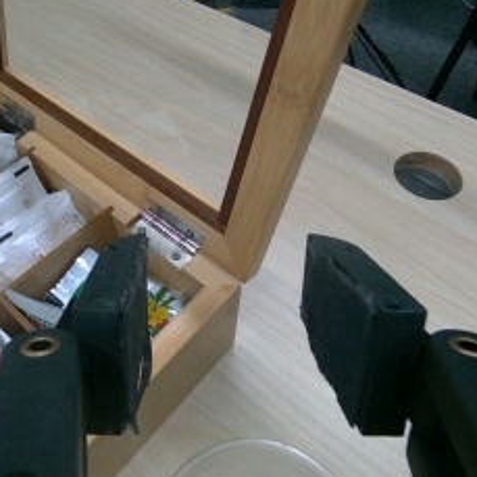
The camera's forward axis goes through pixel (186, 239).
Question: What is the camera-relative position of the metal hinge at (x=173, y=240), in cm, with the axes x right, y down, z forward?
Answer: (-0.6, 0.1, 22.6)

Question: In the camera's frame, with x right, y down, z forward, what is the (x, y, z) position of the lid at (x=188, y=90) in cm?
Answer: (0.1, -6.5, 19.9)

